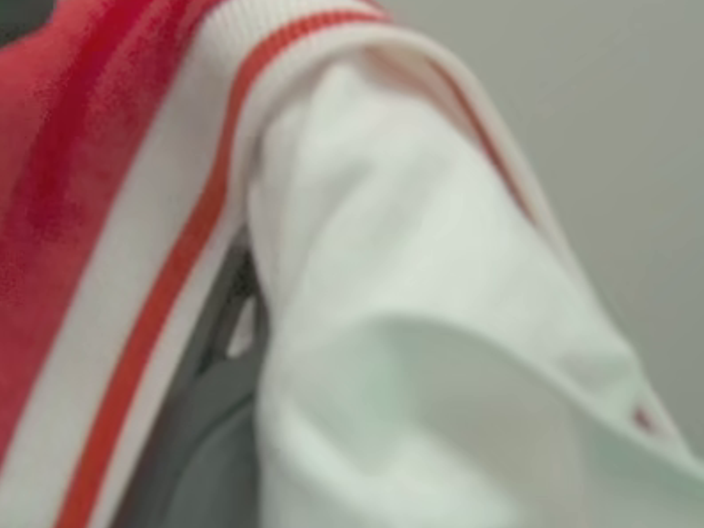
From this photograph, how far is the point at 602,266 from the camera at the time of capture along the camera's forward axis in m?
0.637

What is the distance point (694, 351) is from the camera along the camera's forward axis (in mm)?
644

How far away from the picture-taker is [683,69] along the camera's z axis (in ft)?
1.853

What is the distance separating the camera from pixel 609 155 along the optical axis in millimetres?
602
